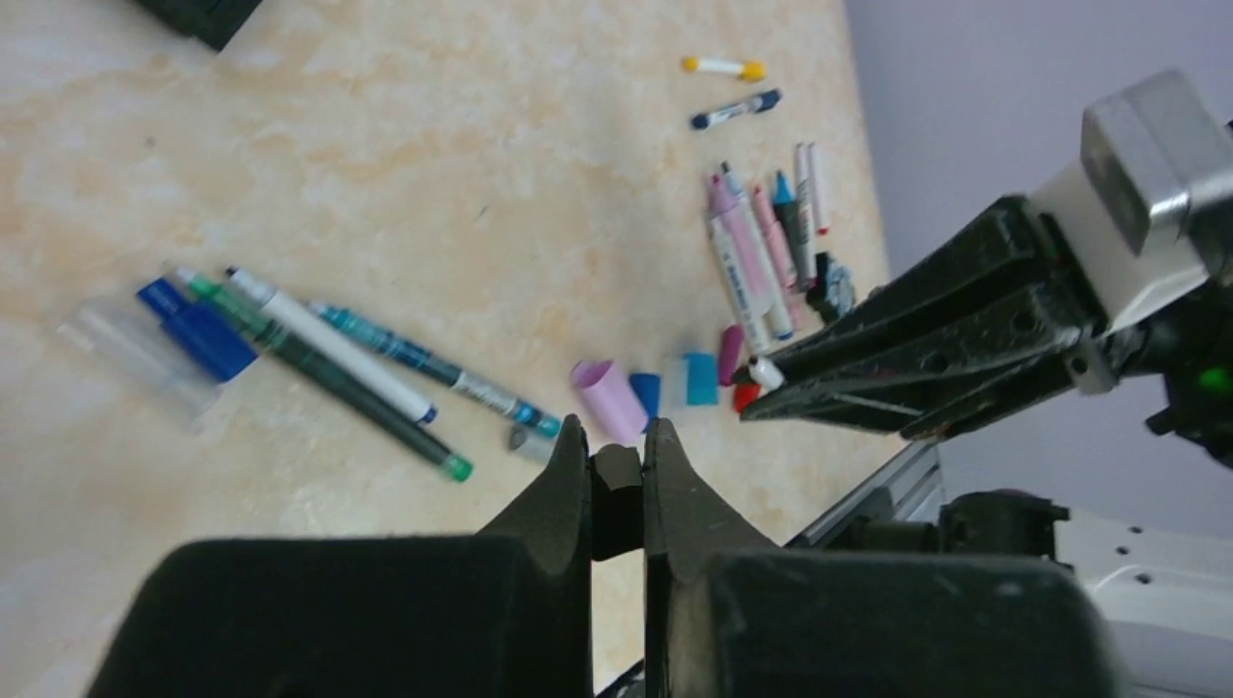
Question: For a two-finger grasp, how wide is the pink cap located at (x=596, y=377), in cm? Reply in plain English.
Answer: From the image, the width of the pink cap located at (x=596, y=377) is estimated at 2.3cm.

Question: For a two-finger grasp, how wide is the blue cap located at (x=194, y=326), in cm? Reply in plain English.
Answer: From the image, the width of the blue cap located at (x=194, y=326) is estimated at 1.3cm.

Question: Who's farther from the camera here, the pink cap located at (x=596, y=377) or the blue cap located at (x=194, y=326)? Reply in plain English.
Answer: Comparing the pink cap located at (x=596, y=377) with the blue cap located at (x=194, y=326), the object at greater depth is the pink cap.

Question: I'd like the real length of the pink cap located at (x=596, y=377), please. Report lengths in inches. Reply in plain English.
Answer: The longest measurement of the pink cap located at (x=596, y=377) is around 1.9in.

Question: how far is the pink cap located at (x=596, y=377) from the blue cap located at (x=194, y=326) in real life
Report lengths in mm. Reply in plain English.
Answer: The 3D distance between the blue cap located at (x=194, y=326) and the pink cap located at (x=596, y=377) comes to 168mm.

